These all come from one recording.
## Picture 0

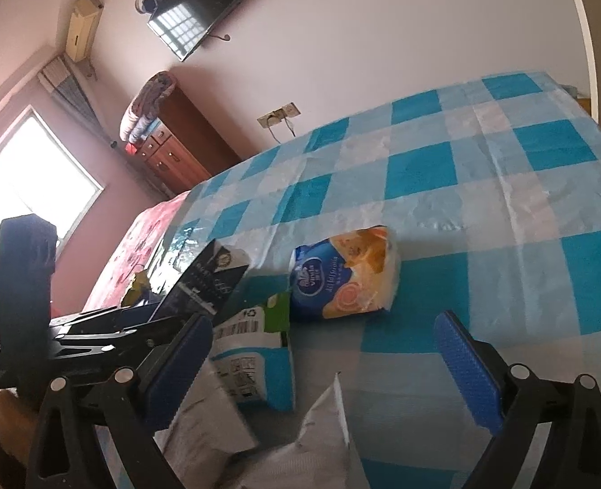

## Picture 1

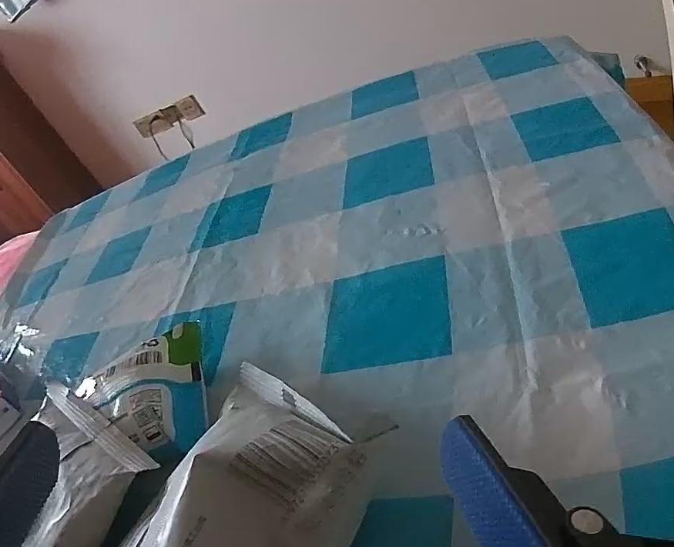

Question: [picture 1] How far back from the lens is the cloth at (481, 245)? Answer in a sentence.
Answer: The distance from the camera to the cloth at (481, 245) comes out to 0.21 m.

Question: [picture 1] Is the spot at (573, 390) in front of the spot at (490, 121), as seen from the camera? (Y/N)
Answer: Y

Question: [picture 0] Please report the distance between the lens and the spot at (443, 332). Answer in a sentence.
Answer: The distance from the camera to the spot at (443, 332) comes out to 0.10 m.

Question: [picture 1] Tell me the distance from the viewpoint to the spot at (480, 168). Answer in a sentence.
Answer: Measured from the camera, the spot at (480, 168) is 0.25 m away.

